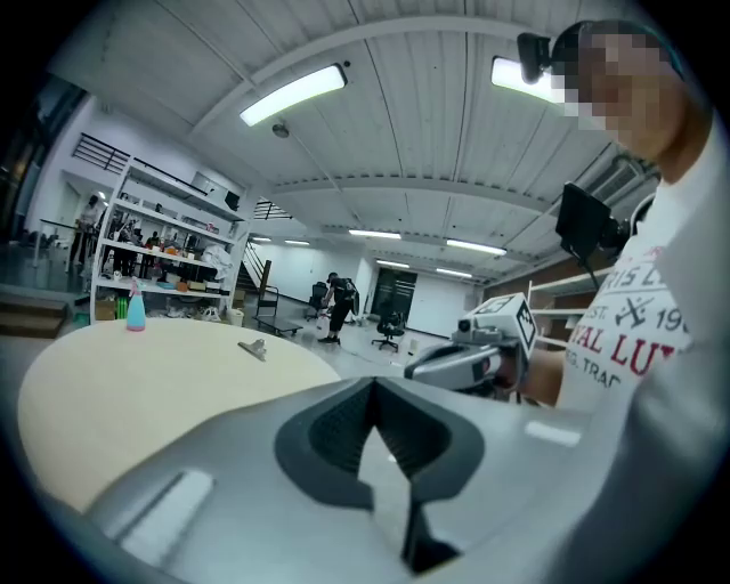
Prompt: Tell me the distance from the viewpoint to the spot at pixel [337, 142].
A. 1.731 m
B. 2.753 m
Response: A.

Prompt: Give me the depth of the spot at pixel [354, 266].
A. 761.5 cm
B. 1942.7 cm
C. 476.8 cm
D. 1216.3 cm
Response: C.

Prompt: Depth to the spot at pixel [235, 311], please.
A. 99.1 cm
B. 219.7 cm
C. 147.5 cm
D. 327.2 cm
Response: B.

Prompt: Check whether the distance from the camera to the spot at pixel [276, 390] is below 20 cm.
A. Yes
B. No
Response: B.

